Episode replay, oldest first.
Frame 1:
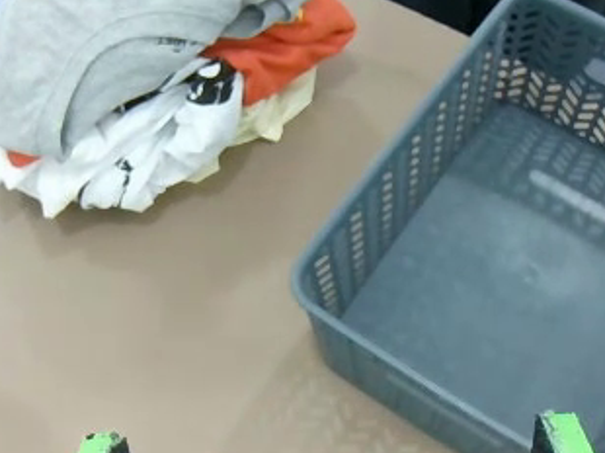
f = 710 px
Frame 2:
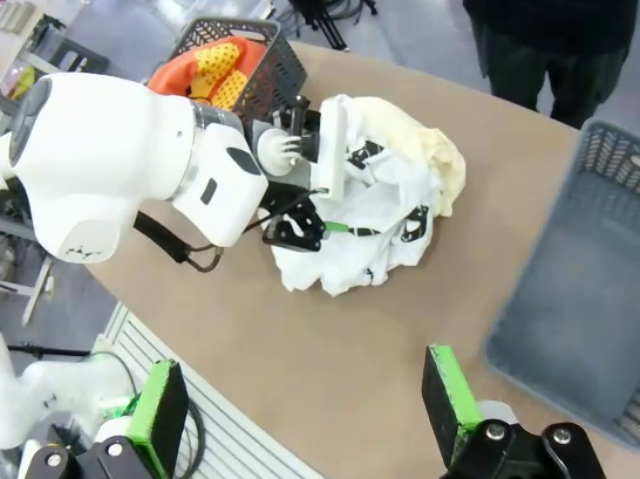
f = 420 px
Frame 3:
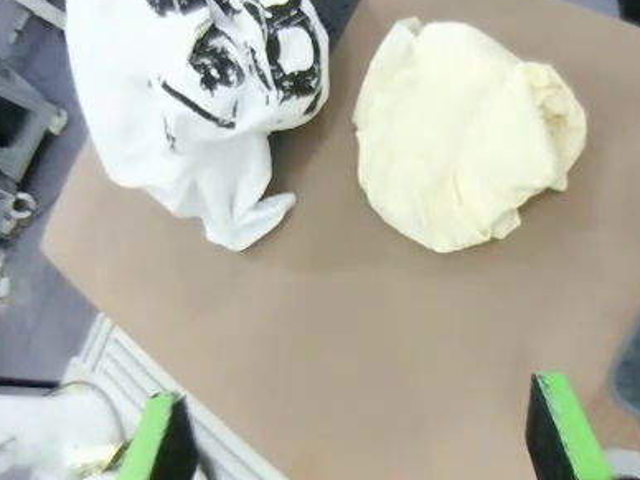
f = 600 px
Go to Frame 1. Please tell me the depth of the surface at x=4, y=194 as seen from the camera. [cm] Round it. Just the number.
58
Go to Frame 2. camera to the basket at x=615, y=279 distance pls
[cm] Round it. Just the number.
45
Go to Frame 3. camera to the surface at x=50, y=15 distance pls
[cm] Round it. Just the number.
208
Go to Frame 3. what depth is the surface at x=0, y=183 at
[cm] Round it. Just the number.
231
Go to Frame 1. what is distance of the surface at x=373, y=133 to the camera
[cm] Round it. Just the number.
58
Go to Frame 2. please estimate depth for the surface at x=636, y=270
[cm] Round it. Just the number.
44
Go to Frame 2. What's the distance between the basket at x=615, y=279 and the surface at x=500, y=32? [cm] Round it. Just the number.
48
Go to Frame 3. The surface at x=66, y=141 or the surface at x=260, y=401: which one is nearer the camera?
surface at x=260, y=401
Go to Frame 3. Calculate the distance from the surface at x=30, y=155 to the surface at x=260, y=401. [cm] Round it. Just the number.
209
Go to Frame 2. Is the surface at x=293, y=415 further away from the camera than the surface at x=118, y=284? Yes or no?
No.
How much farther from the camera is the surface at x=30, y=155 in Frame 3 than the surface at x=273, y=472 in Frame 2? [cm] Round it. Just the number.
160
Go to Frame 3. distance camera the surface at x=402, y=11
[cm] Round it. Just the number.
67
